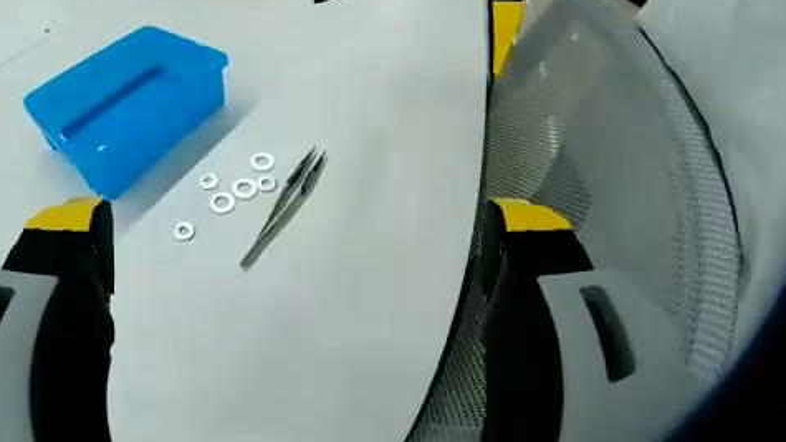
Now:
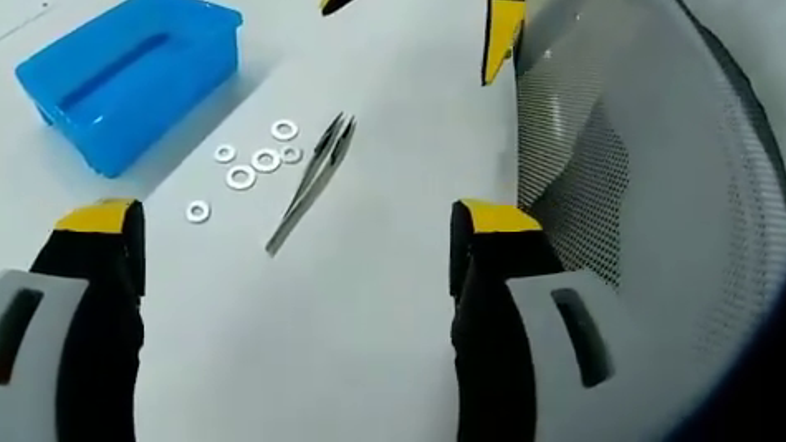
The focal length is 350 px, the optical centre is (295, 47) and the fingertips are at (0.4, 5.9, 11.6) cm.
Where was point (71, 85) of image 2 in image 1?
[74, 114]
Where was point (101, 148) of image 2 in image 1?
[102, 173]
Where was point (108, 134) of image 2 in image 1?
[108, 161]
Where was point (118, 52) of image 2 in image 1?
[116, 84]
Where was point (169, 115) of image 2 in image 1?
[161, 145]
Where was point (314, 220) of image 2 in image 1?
[289, 241]
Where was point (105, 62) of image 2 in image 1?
[104, 93]
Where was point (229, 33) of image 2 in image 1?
[216, 73]
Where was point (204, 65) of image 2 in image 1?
[193, 100]
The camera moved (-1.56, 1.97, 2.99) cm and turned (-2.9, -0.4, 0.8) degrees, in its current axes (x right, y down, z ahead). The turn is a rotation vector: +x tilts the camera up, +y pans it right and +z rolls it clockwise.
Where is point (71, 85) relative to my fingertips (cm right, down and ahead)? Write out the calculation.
In image 1: (74, 114)
Lens distortion: too large to triangulate
Depth ~ 26.2 cm
Right of the camera ~ -19.7 cm
Down from the camera ~ 3.4 cm
Offset = (right, down, depth) - fingertips = (-19.7, 3.4, 26.2) - (0.4, 5.9, 11.6) = (-20.1, -2.5, 14.6) cm
Between the fingers? no
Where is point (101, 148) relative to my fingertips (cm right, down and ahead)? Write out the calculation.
In image 1: (102, 173)
Lens distortion: too large to triangulate
Depth ~ 18.5 cm
Right of the camera ~ -11.9 cm
Down from the camera ~ 6.2 cm
Offset = (right, down, depth) - fingertips = (-11.9, 6.2, 18.5) - (0.4, 5.9, 11.6) = (-12.3, 0.3, 6.9) cm
Between the fingers? no
